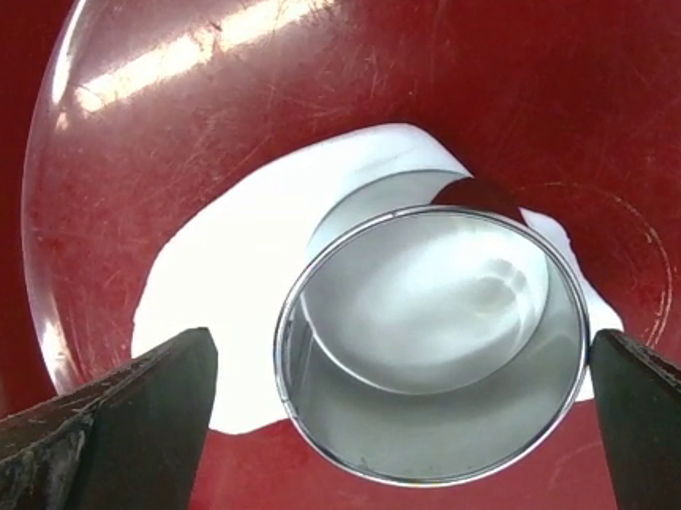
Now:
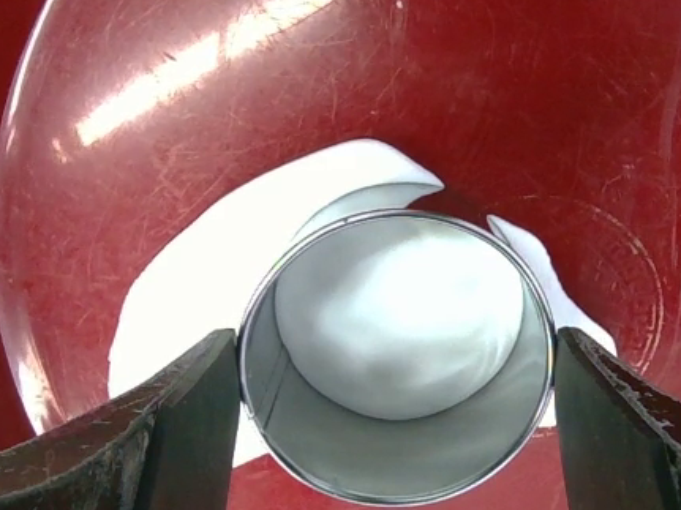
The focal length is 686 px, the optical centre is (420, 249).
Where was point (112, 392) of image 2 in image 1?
[135, 354]
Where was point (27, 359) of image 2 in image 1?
[52, 316]
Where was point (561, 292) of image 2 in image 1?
[577, 275]
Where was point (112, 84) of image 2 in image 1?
[156, 49]
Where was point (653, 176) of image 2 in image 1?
[670, 168]
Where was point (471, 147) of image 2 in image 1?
[502, 132]
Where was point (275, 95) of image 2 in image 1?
[317, 70]
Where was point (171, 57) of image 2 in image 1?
[216, 27]
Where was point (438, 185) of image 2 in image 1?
[470, 173]
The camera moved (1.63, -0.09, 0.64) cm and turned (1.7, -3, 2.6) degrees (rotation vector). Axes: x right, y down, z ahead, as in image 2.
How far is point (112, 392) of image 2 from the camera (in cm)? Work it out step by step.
Match in image 1: (135, 354)
Lens distortion: small
Without the rotation = (135, 354) rotated by (-1.7, 3, -2.6) degrees = (180, 384)
Parallax in x = 180 − 112 = 68 px
Pixels from centre = 180 − 420 = -240 px
Depth = (focal length × move right − pixels from centre × move ahead) ÷ parallax = (686 × 1.63 − (-240) × 0.64) ÷ 68 = (1118.18 − (-153.6)) ÷ 68 = 1271.78 ÷ 68 = 18.7 cm
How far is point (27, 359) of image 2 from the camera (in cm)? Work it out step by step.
Match in image 1: (52, 316)
Lens distortion: small
Without the rotation = (52, 316) rotated by (-1.7, 3, -2.6) degrees = (100, 350)
Parallax in x = 100 − 27 = 73 px
Pixels from centre = 100 − 420 = -320 px
Depth = (focal length × move right − pixels from centre × move ahead) ÷ parallax = (686 × 1.63 − (-320) × 0.64) ÷ 73 = (1118.18 − (-204.8)) ÷ 73 = 1322.98 ÷ 73 = 18.1 cm
